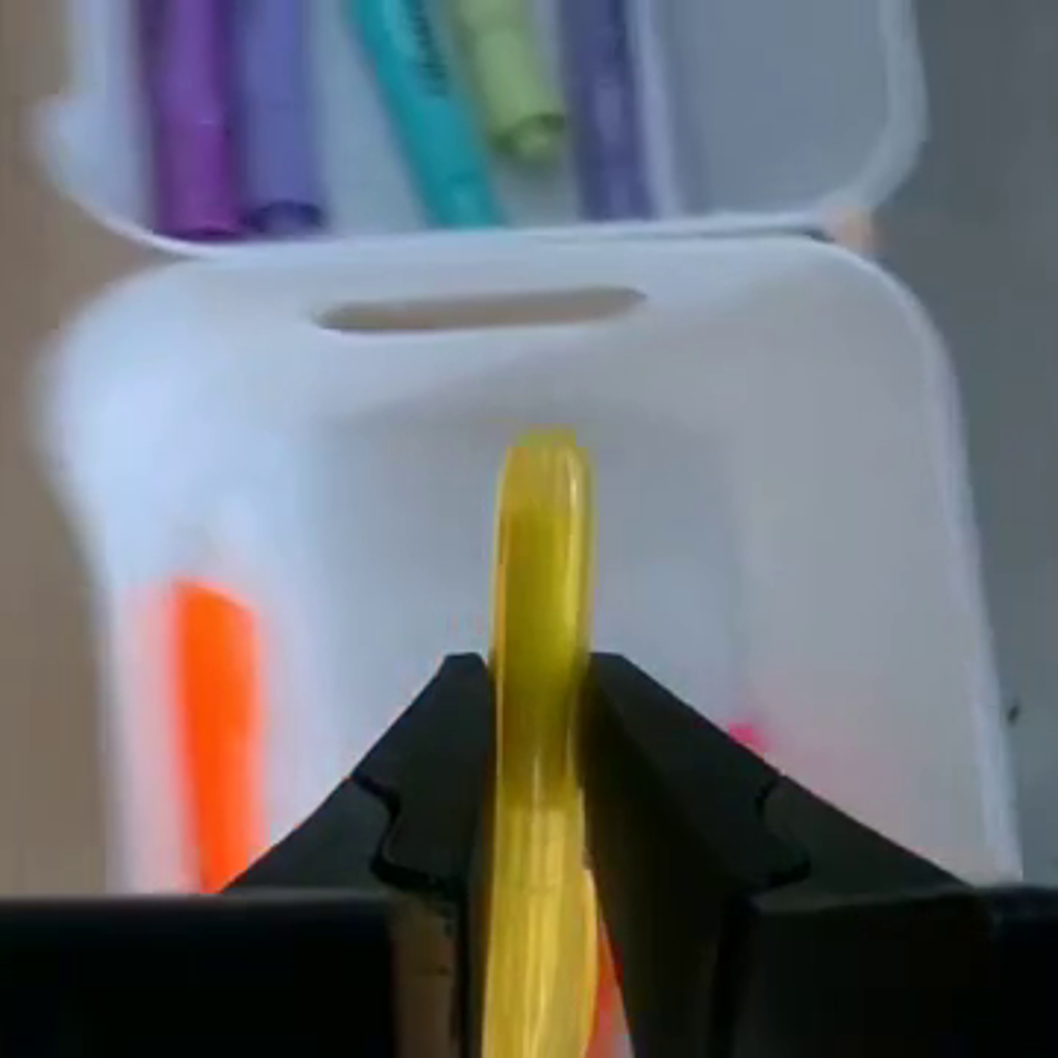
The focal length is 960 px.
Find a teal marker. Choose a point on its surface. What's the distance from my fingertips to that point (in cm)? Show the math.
Where the fingertips would meet: at (541, 694), depth ~ 10.9 cm
Teal marker: at (439, 136), depth ~ 20.9 cm
Ahead = object depth - fingertip depth = 20.9 - 10.9 = 10.0 cm
Right of the fingertips ~ -1.3 cm
Down from the fingertips ~ -10.5 cm
Straight-line distance = sqrt(ahead**2 + right**2 + down**2) = sqrt(10.0**2 + (-1.3)**2 + (-10.5)**2) = 14.6 cm
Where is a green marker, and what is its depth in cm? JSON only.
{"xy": [515, 89], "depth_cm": 21.1}
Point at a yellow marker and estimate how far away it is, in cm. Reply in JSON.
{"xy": [542, 909], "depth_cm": 10.1}
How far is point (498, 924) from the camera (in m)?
0.101
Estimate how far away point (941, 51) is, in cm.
113.9
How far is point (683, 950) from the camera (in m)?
0.070
